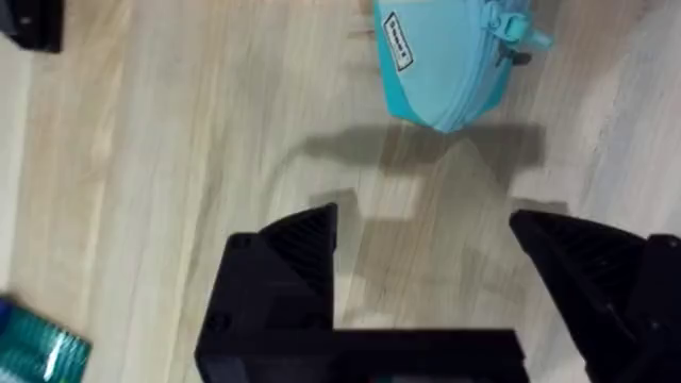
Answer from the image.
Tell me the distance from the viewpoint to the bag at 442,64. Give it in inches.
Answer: 8.3
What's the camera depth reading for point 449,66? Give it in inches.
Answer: 8.2
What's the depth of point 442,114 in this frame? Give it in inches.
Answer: 9.0
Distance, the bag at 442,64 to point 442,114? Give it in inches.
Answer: 1.1
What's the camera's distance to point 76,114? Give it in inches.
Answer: 13.3
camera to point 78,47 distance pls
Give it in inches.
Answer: 13.1
